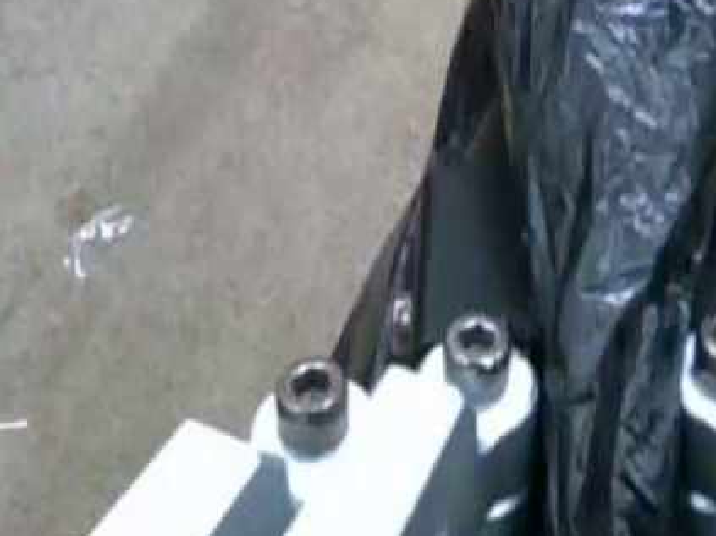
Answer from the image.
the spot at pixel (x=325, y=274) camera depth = 516 mm
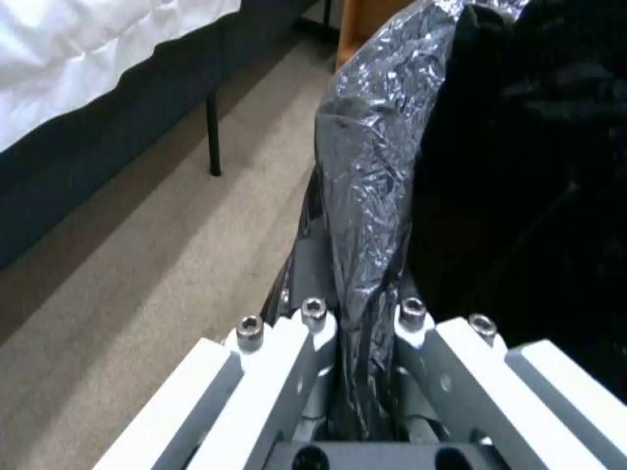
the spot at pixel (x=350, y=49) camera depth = 1312 mm
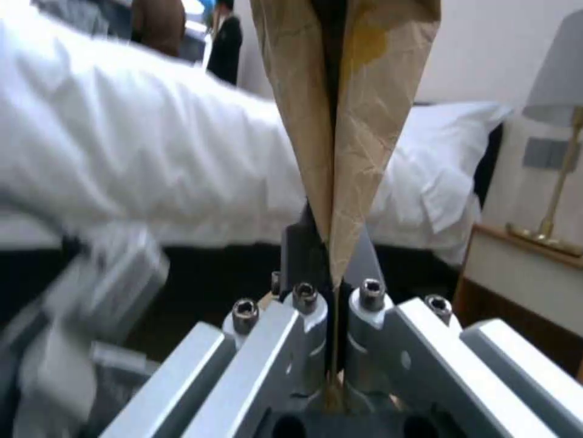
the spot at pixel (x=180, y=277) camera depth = 665 mm
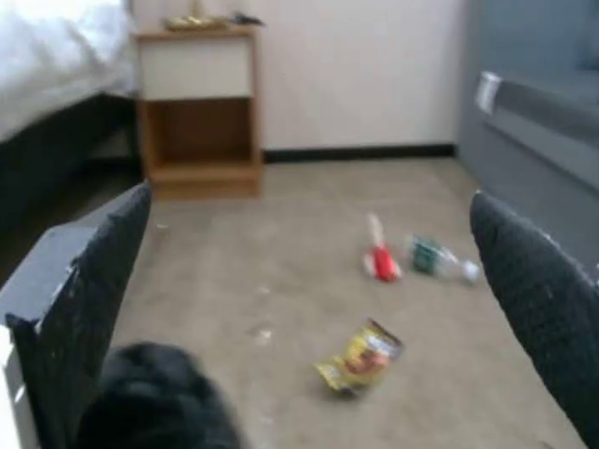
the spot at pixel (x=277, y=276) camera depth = 1068 mm
